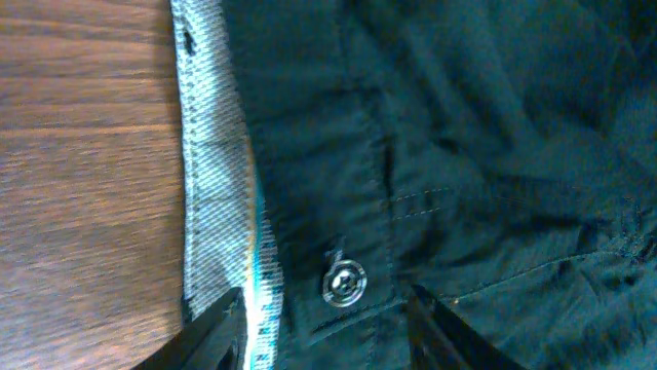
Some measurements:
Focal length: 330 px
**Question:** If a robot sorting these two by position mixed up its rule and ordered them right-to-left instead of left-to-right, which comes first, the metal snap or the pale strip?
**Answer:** The metal snap.

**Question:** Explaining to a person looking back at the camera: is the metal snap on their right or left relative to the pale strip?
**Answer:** Left.

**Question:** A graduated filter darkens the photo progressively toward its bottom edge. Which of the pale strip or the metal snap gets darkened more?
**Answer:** The metal snap.

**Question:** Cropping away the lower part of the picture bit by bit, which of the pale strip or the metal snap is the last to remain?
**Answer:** The pale strip.

